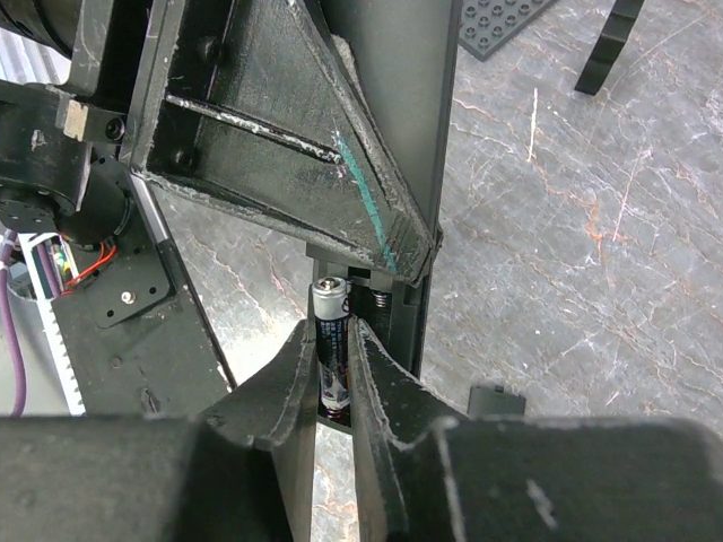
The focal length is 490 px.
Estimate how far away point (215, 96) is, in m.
0.137
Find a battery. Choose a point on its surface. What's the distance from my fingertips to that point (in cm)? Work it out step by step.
Where the fingertips would meet: at (333, 328), depth ≈ 14.9 cm
Battery: at (329, 305), depth ≈ 13.4 cm
Forward = object depth − fingertip depth = 13.4 − 14.9 = -1.5 cm
Right of the fingertips ≈ -0.1 cm
Down from the fingertips ≈ -0.8 cm
Total distance = √(forward² + right² + down²) = √((-1.5)² + (-0.1)² + (-0.8)²) = 1.7 cm
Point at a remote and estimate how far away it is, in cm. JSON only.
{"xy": [415, 68], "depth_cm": 12.6}
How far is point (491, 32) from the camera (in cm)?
42.5
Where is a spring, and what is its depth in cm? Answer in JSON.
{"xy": [380, 300], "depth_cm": 14.3}
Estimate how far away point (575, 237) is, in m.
0.372
